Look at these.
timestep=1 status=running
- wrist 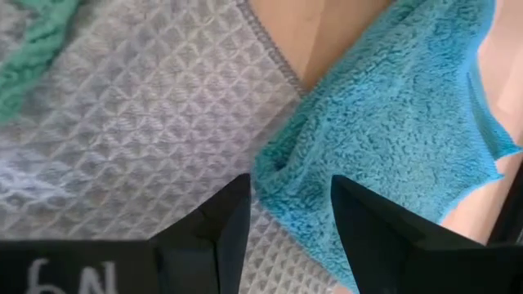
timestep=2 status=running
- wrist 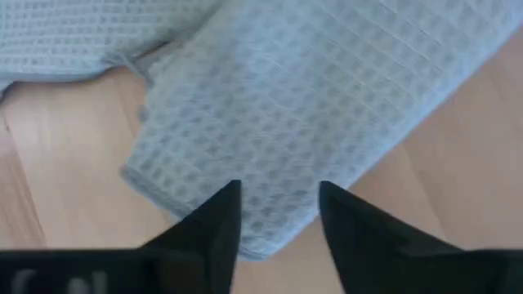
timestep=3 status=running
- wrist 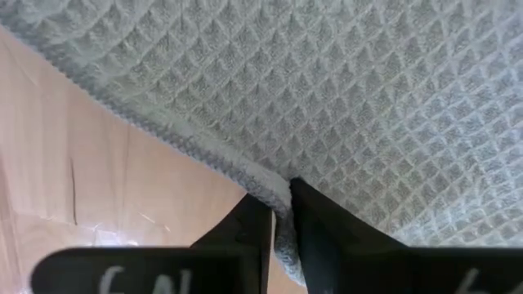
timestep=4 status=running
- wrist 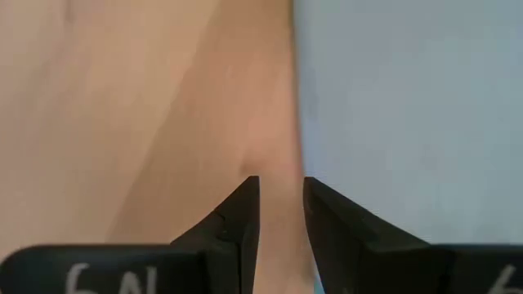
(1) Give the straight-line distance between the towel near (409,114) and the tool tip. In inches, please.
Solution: 4.1 in
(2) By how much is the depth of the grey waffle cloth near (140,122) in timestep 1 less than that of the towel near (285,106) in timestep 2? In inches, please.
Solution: 1.9 in
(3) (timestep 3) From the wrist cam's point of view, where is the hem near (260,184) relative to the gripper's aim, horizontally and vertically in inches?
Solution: Left by 0.4 in, up by 0.4 in
